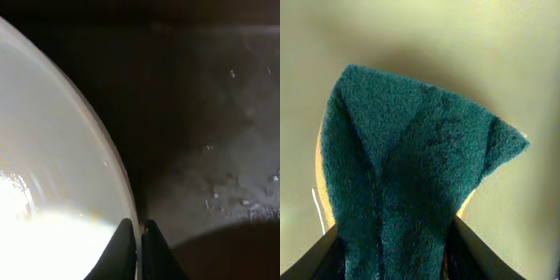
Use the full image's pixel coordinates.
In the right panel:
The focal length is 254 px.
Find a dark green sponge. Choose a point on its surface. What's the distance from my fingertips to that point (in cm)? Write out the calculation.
Where the fingertips would meet: pixel (398, 229), depth ≈ 9.5 cm
Dark green sponge: pixel (400, 179), depth ≈ 9.0 cm
Ahead = object depth − fingertip depth = 9.0 − 9.5 = -0.5 cm
Right of the fingertips ≈ 0.1 cm
Down from the fingertips ≈ -2.0 cm
Distance = √(ahead² + right² + down²) = √((-0.5)² + 0.1² + (-2.0)²) = 2.1 cm
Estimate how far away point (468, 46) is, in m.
0.10
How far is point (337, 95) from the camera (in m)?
0.09
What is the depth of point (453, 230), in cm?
7.9
